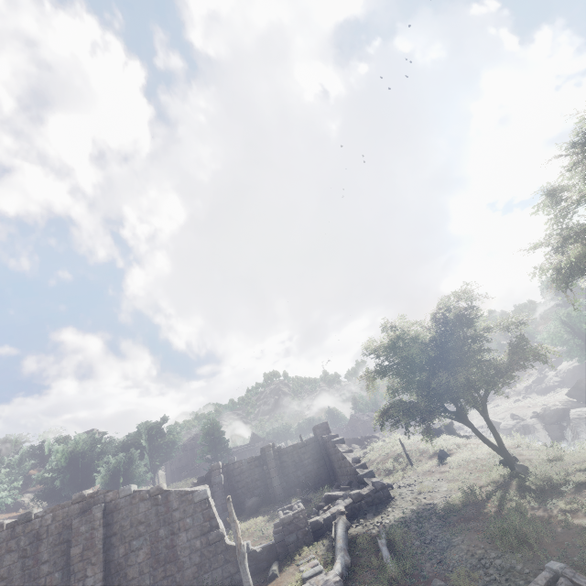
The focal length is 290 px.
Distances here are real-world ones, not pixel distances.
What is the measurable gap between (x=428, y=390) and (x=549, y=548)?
22.4 feet

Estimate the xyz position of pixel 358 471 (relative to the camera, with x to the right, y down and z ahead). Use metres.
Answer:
(3.99, 10.86, 17.86)

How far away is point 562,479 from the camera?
11.6 m

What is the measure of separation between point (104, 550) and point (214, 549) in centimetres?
501

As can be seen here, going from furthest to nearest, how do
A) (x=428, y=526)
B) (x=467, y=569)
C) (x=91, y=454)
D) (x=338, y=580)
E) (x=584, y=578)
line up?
(x=91, y=454) > (x=428, y=526) > (x=338, y=580) > (x=467, y=569) > (x=584, y=578)

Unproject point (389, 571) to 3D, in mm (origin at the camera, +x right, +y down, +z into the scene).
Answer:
(3256, 9397, 9875)

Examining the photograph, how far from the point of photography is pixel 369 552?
11812 mm

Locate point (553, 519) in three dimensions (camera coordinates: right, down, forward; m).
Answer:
(8.72, 7.58, 9.80)

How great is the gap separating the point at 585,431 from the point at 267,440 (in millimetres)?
55369

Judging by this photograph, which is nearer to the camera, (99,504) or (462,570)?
(462,570)

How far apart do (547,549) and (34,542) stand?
20.6 m

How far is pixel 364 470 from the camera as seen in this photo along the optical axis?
18.0 m

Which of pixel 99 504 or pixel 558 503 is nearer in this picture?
pixel 558 503

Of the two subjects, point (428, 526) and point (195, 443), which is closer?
point (428, 526)

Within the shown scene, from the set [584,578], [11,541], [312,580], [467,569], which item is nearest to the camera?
[584,578]

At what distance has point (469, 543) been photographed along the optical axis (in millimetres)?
10094

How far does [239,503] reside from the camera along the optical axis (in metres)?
22.7

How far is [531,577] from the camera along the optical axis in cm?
793

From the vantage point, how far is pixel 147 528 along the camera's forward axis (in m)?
14.3

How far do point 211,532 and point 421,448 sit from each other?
1730 centimetres

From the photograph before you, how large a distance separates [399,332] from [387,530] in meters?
8.97

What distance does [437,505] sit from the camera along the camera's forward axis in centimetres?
1351

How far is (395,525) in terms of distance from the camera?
1316cm
